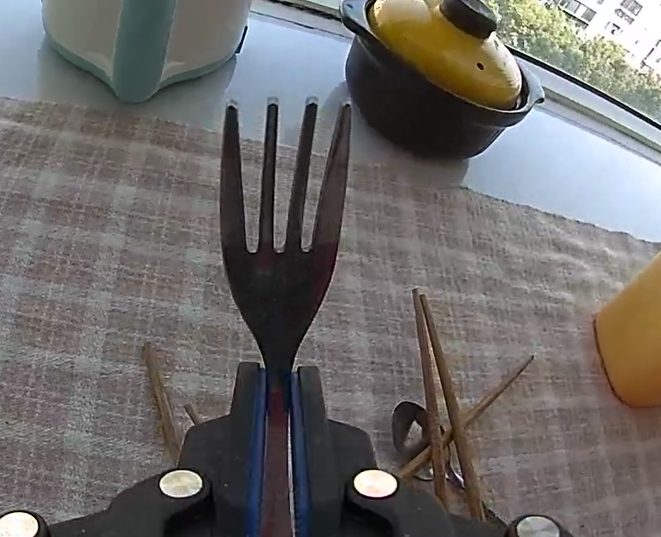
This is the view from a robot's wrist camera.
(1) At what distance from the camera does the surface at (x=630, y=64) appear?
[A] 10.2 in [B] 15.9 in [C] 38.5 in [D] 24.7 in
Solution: D
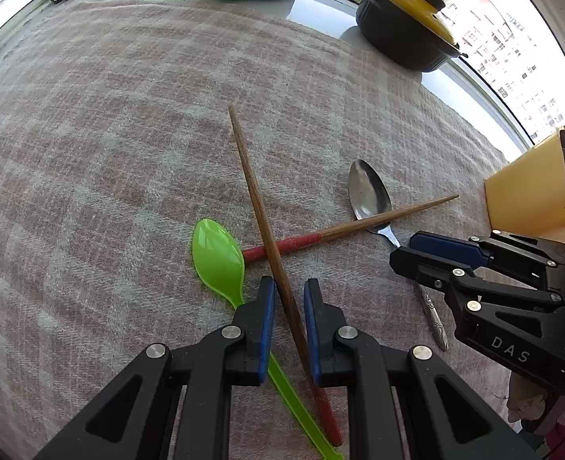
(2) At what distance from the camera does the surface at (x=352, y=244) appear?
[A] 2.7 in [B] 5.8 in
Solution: B
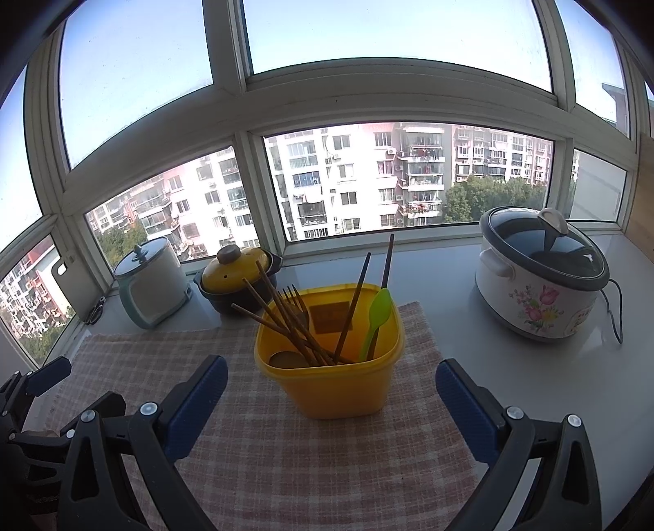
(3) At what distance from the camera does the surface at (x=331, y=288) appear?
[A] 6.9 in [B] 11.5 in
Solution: B
